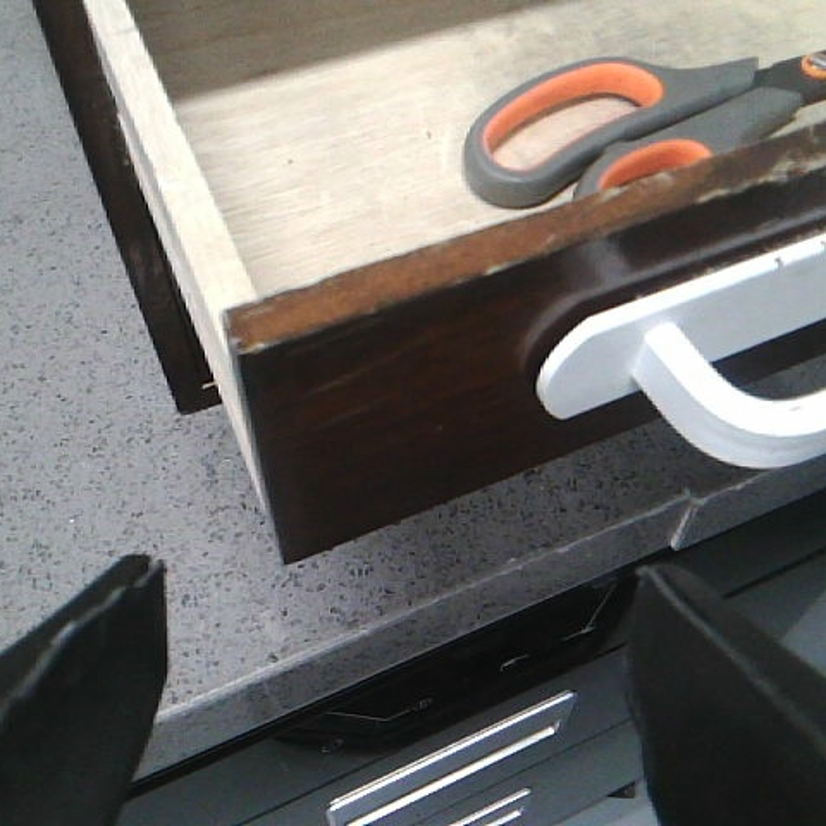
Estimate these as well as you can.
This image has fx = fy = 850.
Prompt: I'd like the distance from the camera to the white handle at [768, 429]. Use centimeters. Just the number.
Response: 14.8

Prompt: Give me the in-plane correction for aiming the gripper at the white handle at [768, 429]. Use centimeters. Just the number. Positive means right and up.
Response: (+6.4, +1.2)

Prompt: How much lateral travel brings the tool tip in line with the scissors at [606, 121]? Use centimeters. Just the number. Use signs: + is right.
Response: +7.0

Prompt: fingertips to the scissors at [606, 121], forward component along the gripper's pointing direction only? Use centimeters. Just the number.
Response: 19.1

